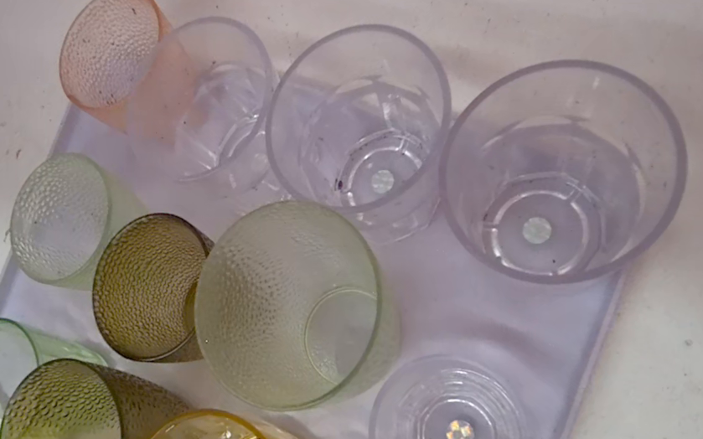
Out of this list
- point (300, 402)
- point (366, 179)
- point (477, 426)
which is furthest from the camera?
point (366, 179)

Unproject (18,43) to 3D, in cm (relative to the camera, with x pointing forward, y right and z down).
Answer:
(46.0, -28.9, -14.2)

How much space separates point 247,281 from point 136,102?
151 millimetres

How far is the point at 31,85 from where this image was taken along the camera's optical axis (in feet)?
1.457

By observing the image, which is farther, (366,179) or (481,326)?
(366,179)

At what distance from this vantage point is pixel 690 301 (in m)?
0.295

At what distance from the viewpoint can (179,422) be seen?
23.7 cm

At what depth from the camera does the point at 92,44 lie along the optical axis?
0.330 metres

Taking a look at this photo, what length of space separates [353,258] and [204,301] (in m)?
0.064

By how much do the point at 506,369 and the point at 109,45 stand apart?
0.921 ft

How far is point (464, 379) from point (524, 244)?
7.2cm

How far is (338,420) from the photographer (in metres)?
0.309

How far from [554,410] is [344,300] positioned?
139 millimetres

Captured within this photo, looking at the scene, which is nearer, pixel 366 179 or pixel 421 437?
pixel 421 437

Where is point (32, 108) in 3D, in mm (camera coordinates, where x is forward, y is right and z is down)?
(437, -264, -86)

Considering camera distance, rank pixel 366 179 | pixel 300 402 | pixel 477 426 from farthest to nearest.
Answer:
pixel 366 179
pixel 477 426
pixel 300 402

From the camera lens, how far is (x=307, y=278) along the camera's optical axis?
0.220 metres

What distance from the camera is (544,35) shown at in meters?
0.350

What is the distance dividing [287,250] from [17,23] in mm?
399

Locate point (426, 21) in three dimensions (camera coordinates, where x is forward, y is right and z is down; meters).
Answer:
(0.371, 0.041, -0.110)

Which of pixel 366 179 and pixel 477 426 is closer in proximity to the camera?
pixel 477 426

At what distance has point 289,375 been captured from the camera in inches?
8.24

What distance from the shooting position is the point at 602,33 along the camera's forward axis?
1.125ft
